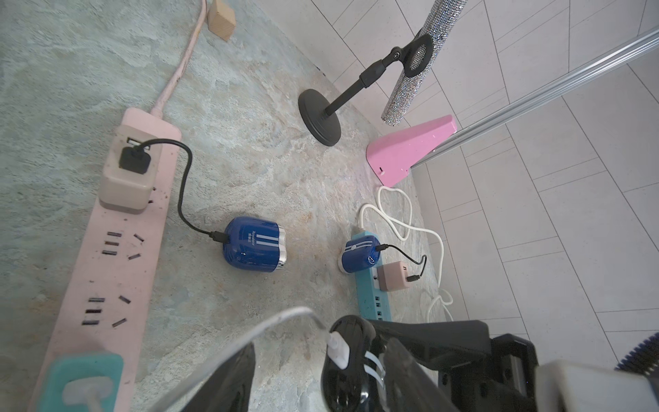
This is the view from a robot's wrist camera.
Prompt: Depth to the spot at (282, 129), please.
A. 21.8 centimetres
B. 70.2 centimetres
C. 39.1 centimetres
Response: C

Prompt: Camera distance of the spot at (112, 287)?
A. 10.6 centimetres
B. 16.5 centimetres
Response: B

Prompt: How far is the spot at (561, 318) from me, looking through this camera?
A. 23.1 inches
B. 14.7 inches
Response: A

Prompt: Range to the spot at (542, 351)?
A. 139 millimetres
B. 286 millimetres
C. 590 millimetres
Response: C

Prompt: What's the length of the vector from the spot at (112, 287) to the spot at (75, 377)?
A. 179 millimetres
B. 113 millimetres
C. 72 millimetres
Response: C

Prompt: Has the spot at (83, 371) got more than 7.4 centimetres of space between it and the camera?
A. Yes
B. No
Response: A

